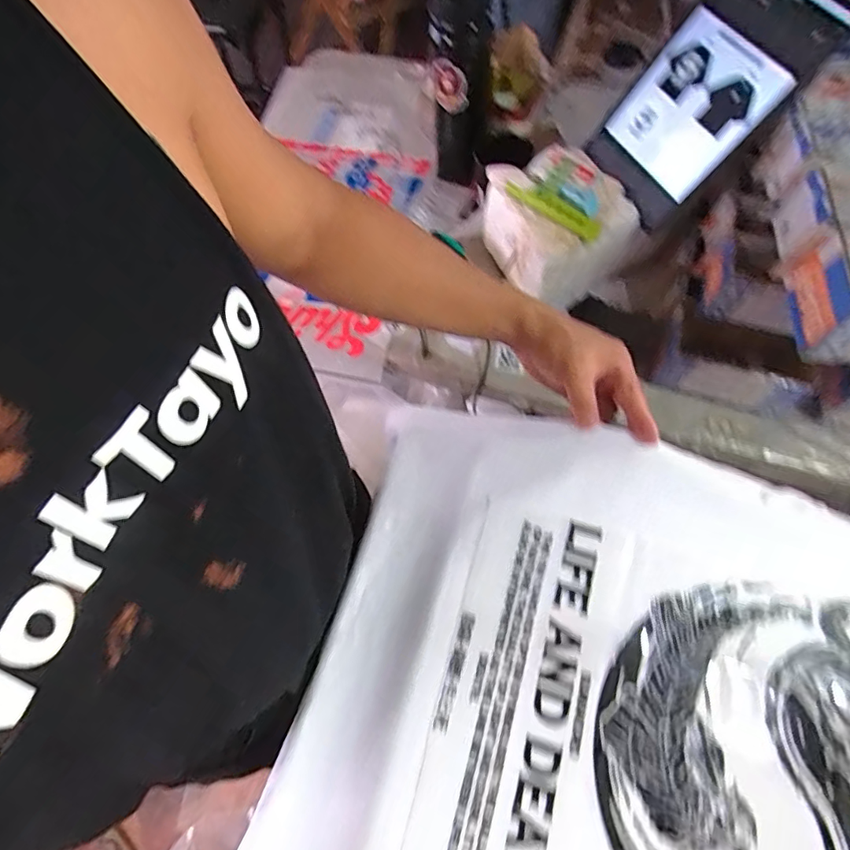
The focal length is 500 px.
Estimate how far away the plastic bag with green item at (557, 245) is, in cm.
66.0
